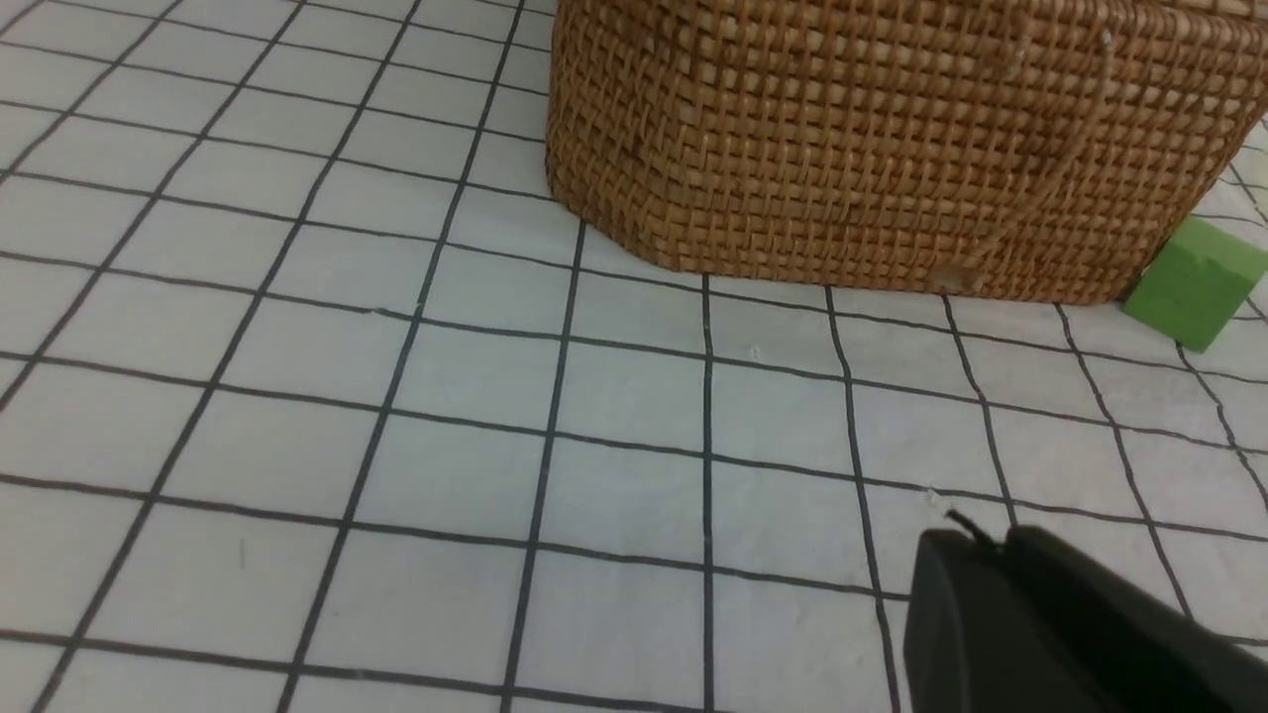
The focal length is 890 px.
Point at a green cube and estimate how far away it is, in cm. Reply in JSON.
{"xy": [1204, 273], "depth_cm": 34.5}
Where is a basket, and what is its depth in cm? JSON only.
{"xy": [962, 147], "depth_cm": 30.2}
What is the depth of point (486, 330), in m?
0.292
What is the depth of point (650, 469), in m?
0.263
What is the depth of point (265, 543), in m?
0.224
